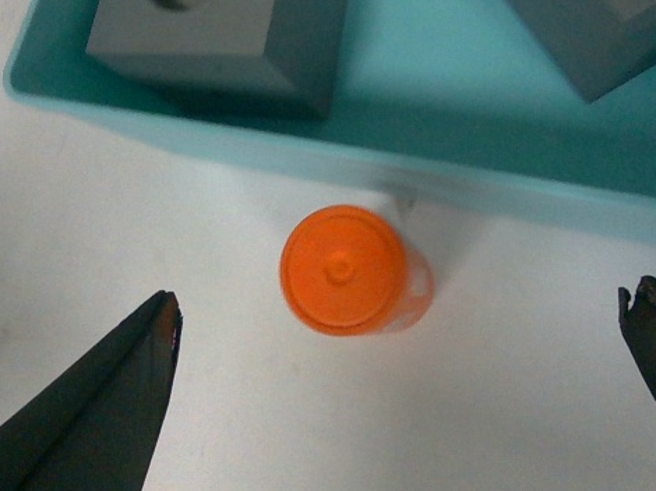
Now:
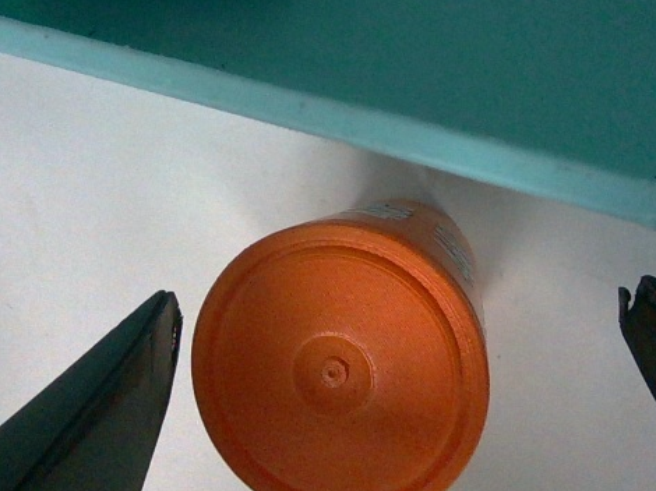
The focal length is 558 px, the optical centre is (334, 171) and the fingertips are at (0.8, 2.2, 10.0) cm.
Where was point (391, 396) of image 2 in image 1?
[365, 275]
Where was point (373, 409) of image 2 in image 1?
[357, 282]
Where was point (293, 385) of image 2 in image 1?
[322, 274]
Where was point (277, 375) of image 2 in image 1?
[315, 270]
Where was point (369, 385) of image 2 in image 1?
[355, 271]
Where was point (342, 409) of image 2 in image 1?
[343, 282]
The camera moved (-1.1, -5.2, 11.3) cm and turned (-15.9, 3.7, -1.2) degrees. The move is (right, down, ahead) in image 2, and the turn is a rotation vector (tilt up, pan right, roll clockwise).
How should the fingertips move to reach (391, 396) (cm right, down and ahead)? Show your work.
Match in image 1: (365, 275)
Lens distortion: small
Without the rotation = (365, 275) rotated by (15.9, -3.7, 1.2) degrees = (328, 119)
Disparity in y = 119 − 396 = -277 px
Pixels from centre = 119 − 171 = -52 px
Depth = (focal length × move down − pixels from centre × move ahead) ÷ disparity = (558 × (-5.2) − (-52) × 11.3) ÷ (-277) = (-2901.6 − (-587.6)) ÷ (-277) = -2314 ÷ (-277) = 8.4 cm
Right of the camera = (x − centre x) × depth ÷ focal length = (391 − 334) × 8.4 ÷ 558 = 0.9 cm
Down from the camera = (y − centre y) × depth ÷ focal length = (396 − 171) × 8.4 ÷ 558 = 3.4 cm
Offset = (right, down, depth) − fingertips = (0.9, 3.4, 8.4) − (0.8, 2.2, 10.0) = (0.1, 1.2, -1.6) cm
Between the fingers? yes
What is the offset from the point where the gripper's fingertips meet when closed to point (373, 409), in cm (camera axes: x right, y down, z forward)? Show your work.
Match in image 1: (357, 282)
Lens distortion: small
Without the rotation = (357, 282) rotated by (15.9, -3.7, 1.2) degrees = (320, 126)
Disparity in y = 126 − 409 = -283 px
Pixels from centre = 126 − 171 = -45 px
Depth = (focal length × move down − pixels from centre × move ahead) ÷ disparity = (558 × (-5.2) − (-45) × 11.3) ÷ (-283) = (-2901.6 − (-508.5)) ÷ (-283) = -2393.1 ÷ (-283) = 8.5 cm
Right of the camera = (x − centre x) × depth ÷ focal length = (373 − 334) × 8.5 ÷ 558 = 0.6 cm
Down from the camera = (y − centre y) × depth ÷ focal length = (409 − 171) × 8.5 ÷ 558 = 3.6 cm
Offset = (right, down, depth) − fingertips = (0.6, 3.6, 8.5) − (0.8, 2.2, 10.0) = (-0.2, 1.4, -1.5) cm
Between the fingers? yes
